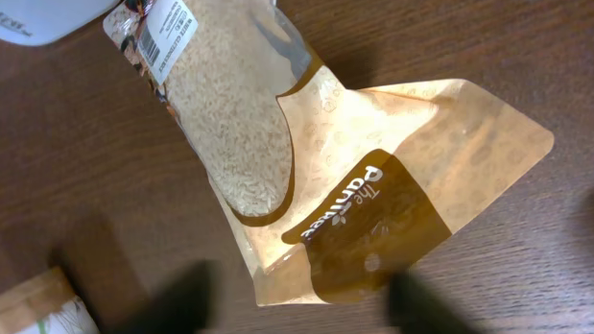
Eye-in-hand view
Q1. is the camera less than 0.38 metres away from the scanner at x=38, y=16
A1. yes

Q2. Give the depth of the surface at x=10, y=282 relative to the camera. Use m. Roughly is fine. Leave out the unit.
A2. 0.25

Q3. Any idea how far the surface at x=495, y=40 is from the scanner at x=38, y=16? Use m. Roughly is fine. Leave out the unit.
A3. 0.26

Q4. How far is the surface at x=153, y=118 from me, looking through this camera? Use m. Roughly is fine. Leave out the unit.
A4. 0.21

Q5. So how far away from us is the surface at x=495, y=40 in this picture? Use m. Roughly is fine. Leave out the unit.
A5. 0.16

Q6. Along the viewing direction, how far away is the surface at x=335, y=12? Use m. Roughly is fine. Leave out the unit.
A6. 0.18

